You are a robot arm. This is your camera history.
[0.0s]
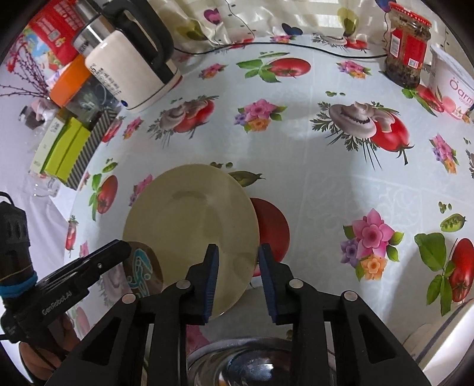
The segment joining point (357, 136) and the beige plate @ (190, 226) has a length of 183 millimeters.
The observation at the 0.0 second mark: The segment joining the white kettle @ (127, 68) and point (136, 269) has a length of 316 millimeters.
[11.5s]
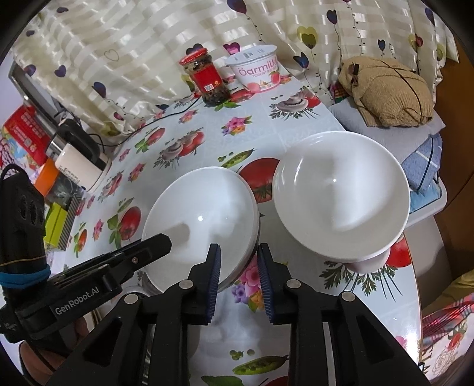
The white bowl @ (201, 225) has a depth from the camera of 174 millimeters.
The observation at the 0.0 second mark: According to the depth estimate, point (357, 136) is 144 millimeters from the camera.
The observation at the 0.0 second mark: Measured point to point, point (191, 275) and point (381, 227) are 144 millimeters apart.
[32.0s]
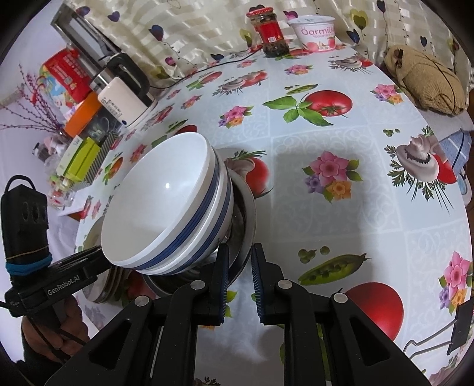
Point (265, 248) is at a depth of 153 millimeters.
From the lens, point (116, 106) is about 416 millimeters away.
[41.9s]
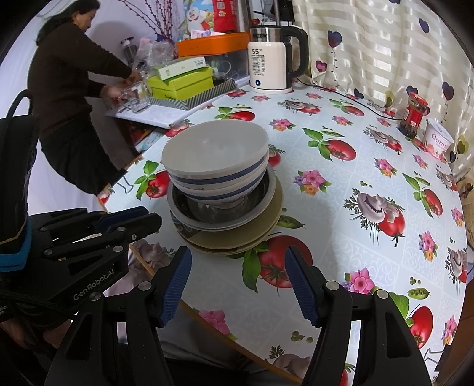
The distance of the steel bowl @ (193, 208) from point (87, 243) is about 132 millimeters.
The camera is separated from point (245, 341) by 153 millimeters.
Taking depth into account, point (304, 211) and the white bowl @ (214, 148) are 146 millimeters apart.
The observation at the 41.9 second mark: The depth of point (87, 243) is 87 millimeters.
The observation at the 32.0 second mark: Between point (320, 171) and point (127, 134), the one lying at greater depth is point (127, 134).
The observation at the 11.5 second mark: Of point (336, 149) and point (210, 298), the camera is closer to point (210, 298).
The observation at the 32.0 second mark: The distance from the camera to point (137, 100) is 442 millimeters.
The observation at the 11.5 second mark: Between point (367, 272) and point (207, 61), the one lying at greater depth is point (207, 61).
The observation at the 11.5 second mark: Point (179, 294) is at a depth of 70 millimeters.
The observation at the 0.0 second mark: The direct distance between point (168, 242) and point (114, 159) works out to 222 millimeters.
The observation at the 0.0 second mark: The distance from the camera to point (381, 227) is 113 millimeters.
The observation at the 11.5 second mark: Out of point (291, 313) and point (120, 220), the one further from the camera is point (120, 220).
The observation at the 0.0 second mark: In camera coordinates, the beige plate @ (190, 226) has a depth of 152 millimeters.
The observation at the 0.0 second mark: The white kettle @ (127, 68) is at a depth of 210 millimeters.
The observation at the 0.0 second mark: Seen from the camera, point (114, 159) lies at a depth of 269 millimeters.
